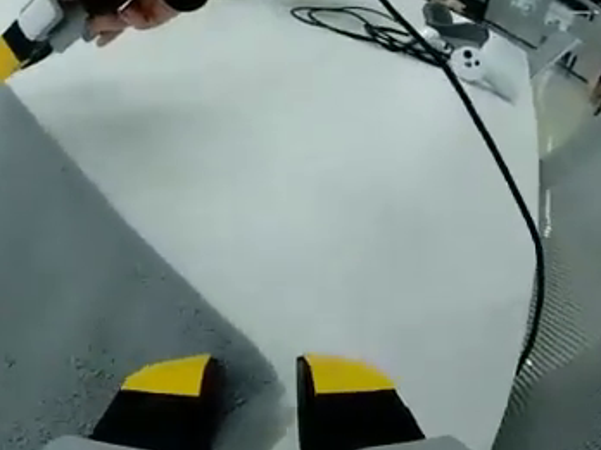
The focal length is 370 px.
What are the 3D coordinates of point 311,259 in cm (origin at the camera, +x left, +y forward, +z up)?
(-0.6, 20.3, -1.9)

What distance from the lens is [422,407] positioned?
155 millimetres

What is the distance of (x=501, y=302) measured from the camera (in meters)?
0.213

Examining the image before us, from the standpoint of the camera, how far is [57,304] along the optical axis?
0.141 m

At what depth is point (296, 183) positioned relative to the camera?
0.245m

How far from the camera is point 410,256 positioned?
22.3 centimetres

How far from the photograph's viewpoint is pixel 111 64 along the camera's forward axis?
1.014 feet

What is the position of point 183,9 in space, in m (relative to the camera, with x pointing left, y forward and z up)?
(0.077, 0.207, 0.145)

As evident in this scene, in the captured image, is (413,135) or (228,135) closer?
(228,135)

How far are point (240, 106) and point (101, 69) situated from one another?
153mm

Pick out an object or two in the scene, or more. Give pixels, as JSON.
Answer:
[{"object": "black cable", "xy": [467, 106]}]

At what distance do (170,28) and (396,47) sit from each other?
0.360m

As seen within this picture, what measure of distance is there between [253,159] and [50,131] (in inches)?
6.17

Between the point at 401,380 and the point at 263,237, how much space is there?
108mm

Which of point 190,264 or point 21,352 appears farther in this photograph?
point 190,264

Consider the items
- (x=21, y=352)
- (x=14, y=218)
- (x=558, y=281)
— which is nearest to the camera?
(x=21, y=352)

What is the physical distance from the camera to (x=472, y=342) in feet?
0.615

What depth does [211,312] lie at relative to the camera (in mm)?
164
